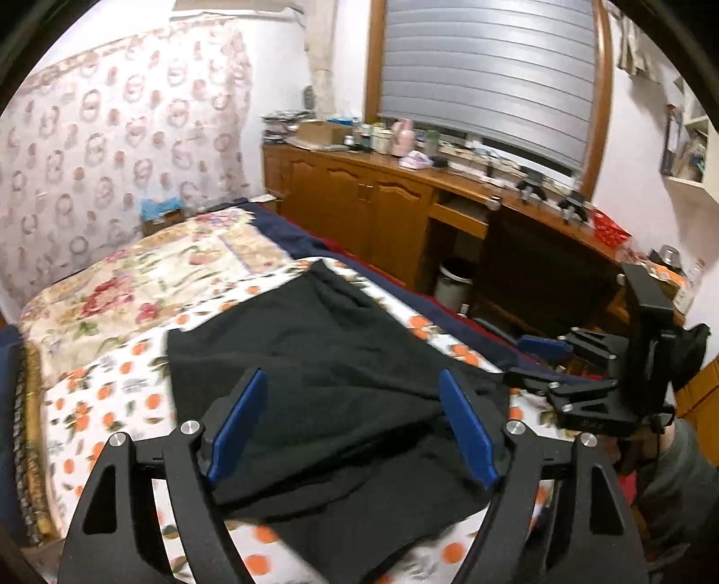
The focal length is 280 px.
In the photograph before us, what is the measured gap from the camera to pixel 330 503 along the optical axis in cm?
18.3

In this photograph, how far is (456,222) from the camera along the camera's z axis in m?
1.126

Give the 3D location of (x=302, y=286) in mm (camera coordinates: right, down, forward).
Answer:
(-69, -22, 372)

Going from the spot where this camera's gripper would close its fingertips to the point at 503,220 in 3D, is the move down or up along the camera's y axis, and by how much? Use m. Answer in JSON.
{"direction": "up", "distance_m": 0.257}

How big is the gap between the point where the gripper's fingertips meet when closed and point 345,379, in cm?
13.6

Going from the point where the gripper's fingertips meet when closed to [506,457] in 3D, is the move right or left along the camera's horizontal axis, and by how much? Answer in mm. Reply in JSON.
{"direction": "right", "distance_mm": 46}

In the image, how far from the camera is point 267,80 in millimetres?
1541

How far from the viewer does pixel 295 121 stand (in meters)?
1.600

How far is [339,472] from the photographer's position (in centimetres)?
20.2

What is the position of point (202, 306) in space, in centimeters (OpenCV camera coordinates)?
(-21.0, 0.6, 34.6)

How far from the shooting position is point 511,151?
1.151m

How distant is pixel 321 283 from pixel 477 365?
224mm

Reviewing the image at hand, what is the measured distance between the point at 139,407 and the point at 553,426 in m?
0.481

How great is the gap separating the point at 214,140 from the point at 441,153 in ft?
5.061

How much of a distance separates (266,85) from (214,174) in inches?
32.29

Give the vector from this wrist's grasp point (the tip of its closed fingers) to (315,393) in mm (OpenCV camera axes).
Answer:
(-34, 49, 113)

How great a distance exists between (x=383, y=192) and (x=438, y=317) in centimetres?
83.5

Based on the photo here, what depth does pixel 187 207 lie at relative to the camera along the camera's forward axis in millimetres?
1683

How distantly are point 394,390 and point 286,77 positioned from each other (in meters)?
2.392

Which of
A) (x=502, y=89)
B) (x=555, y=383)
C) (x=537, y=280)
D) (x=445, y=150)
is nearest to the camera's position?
(x=555, y=383)

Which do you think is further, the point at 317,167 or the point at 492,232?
the point at 317,167

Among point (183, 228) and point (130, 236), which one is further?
point (130, 236)

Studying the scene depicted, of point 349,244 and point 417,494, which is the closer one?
point 417,494

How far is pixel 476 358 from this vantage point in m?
0.308

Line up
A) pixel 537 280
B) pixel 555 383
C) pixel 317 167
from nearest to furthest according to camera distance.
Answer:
pixel 555 383 < pixel 537 280 < pixel 317 167

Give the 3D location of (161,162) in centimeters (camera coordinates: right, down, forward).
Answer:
(-131.7, -96.3, 139.4)

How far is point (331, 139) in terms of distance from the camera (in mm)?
1473
